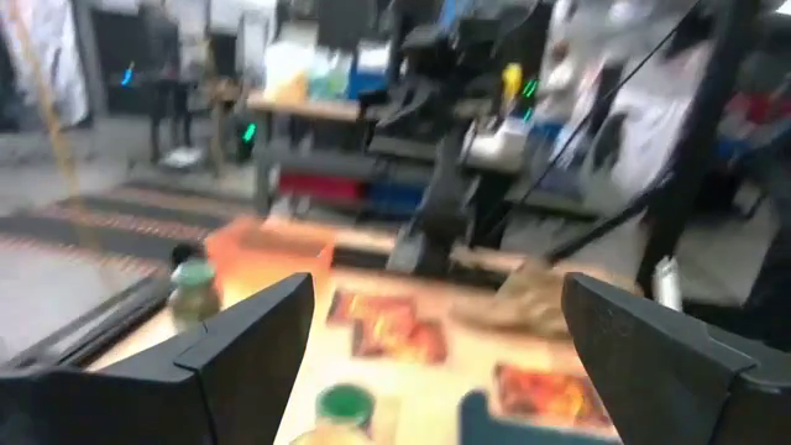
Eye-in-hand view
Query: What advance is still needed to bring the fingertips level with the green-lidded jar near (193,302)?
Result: 28.5 centimeters
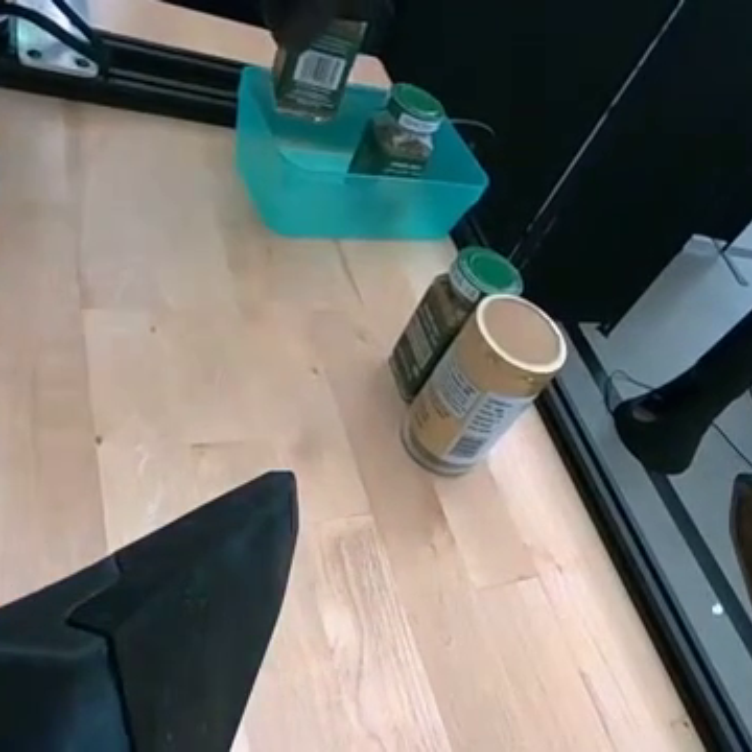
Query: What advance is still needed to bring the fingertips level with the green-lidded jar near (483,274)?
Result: 30.9 centimeters
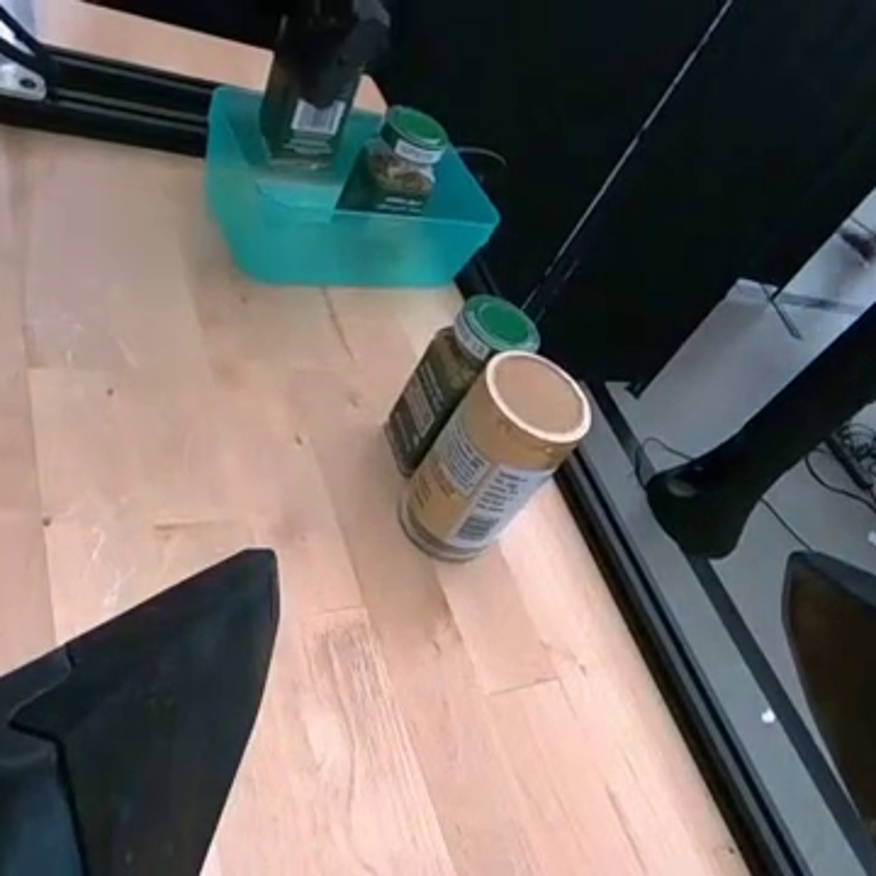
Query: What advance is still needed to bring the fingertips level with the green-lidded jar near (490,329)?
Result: 30.6 centimeters
